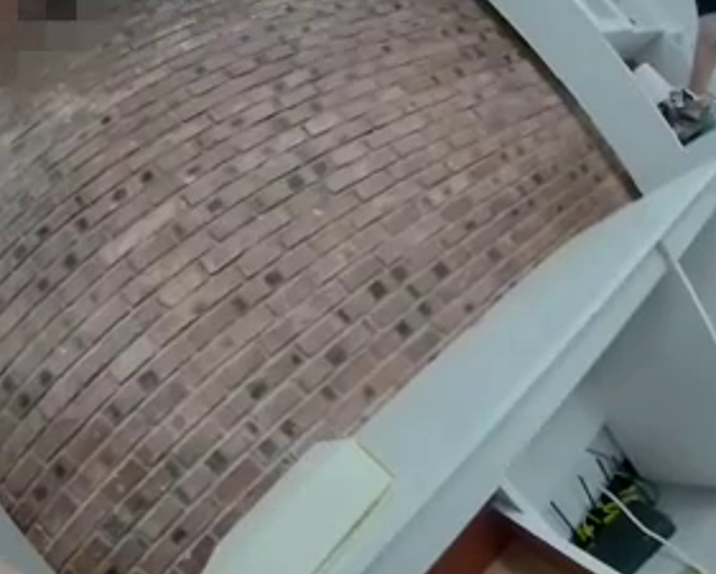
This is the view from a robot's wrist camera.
**Question:** Give me the range from the camera to the spot at (513, 511).
**Answer:** 36.5 cm

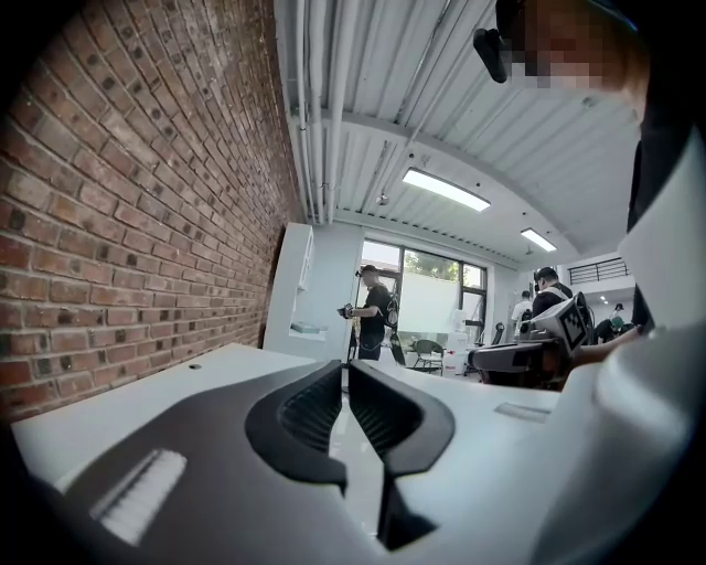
**Question:** Give me the range from the camera to the spot at (249, 305).
**Answer:** 124.7 cm

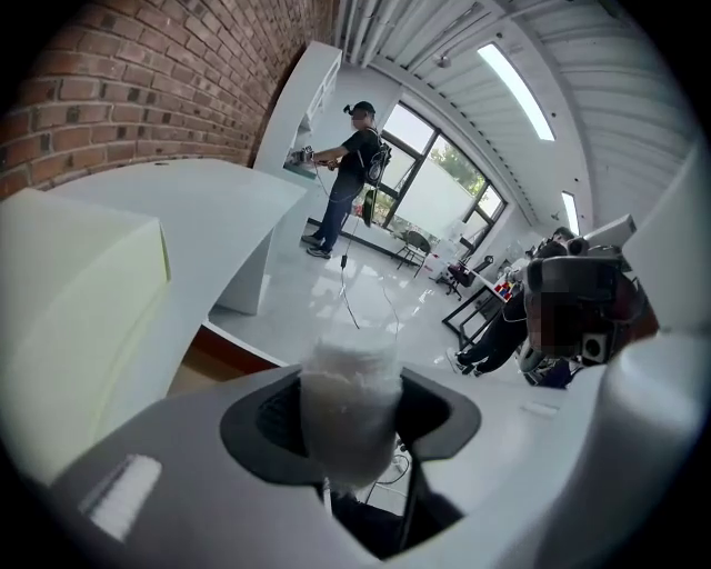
**Question:** Give me the range from the camera to the spot at (316, 140).
**Answer:** 207.7 cm

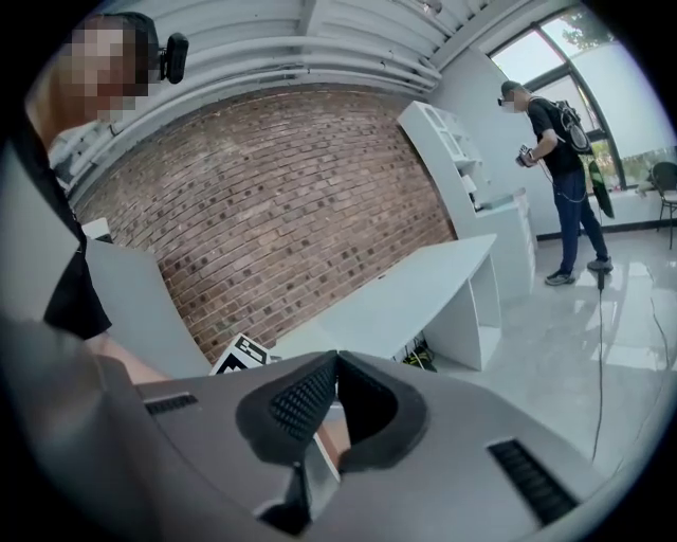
**Question:** Give me the range from the camera to the spot at (377, 178).
**Answer:** 109.0 cm

